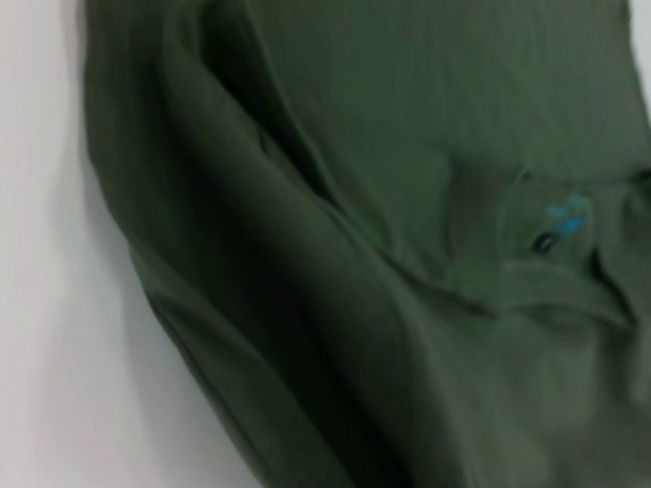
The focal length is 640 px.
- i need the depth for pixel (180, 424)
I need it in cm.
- 21.8 centimeters
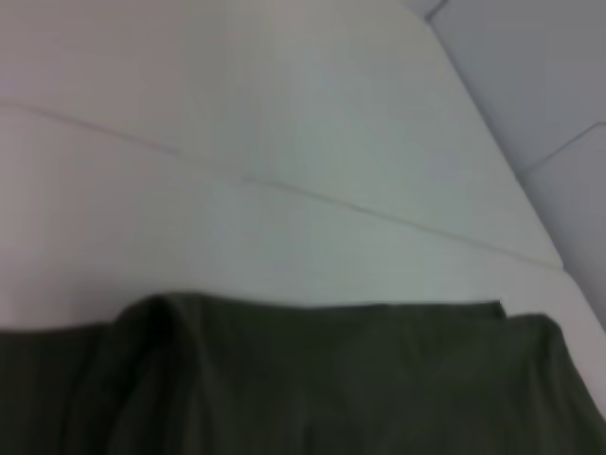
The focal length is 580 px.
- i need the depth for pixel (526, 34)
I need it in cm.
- 99.1 centimeters
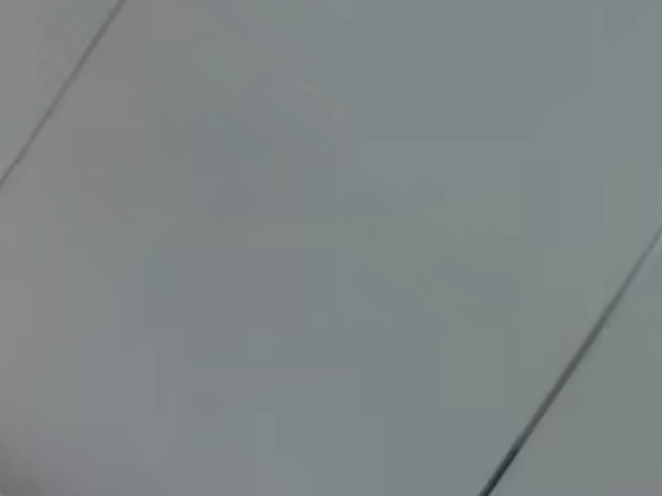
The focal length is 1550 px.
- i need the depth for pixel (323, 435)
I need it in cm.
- 93.1 centimeters
